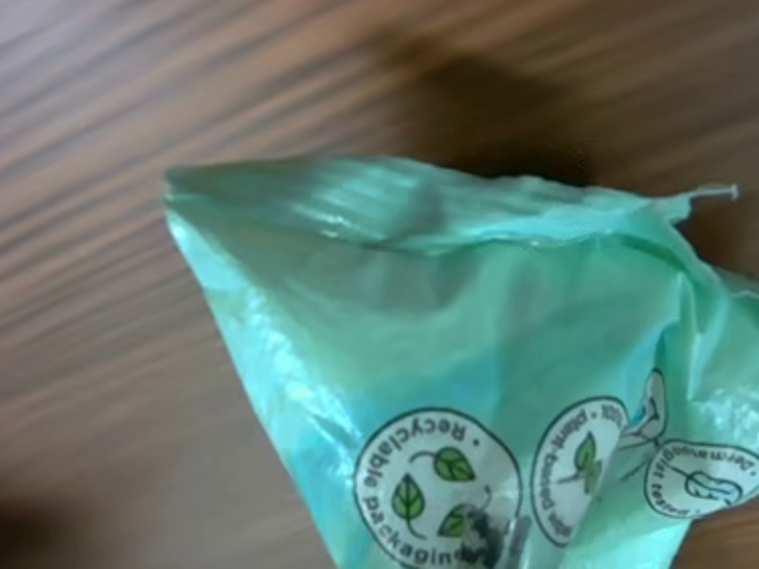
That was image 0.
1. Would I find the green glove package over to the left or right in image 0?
right
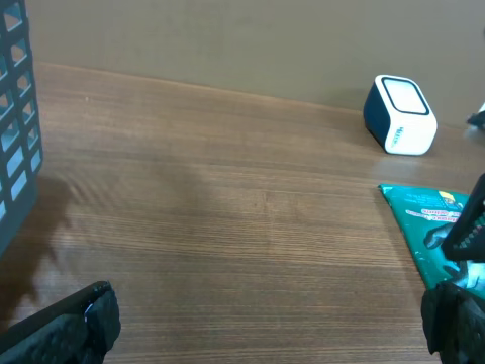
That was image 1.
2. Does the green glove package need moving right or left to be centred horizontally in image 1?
left
